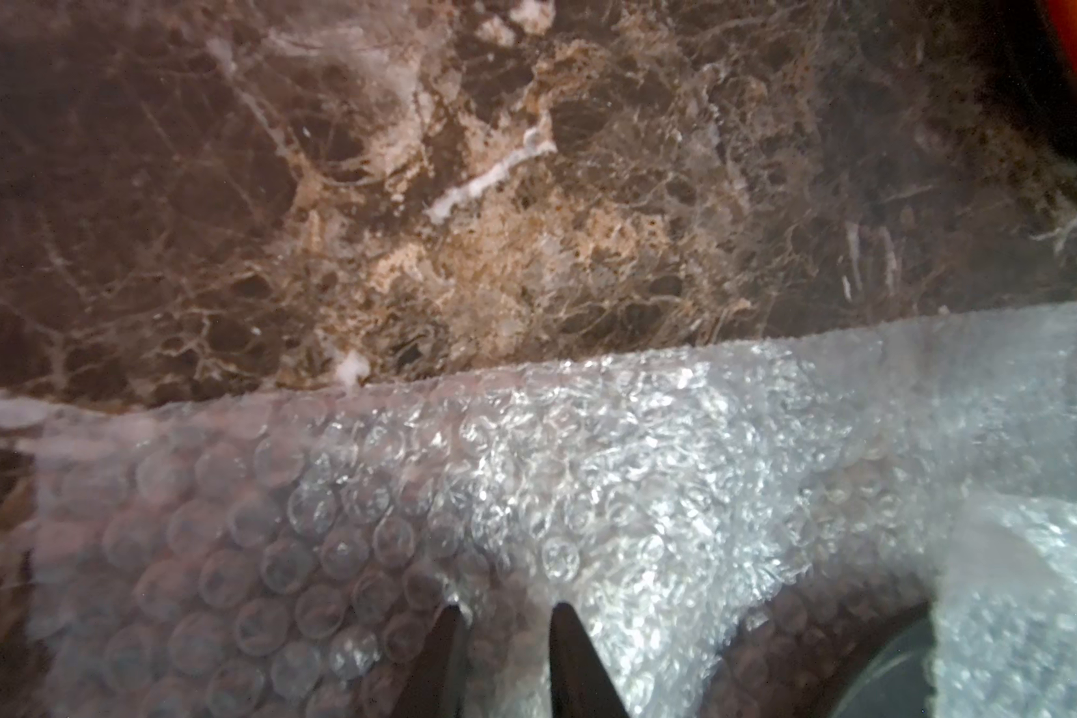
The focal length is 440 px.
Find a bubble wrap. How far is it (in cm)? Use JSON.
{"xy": [725, 495], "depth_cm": 12.3}
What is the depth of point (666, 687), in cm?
11.1
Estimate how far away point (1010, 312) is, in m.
0.18
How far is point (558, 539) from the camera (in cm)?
10.8
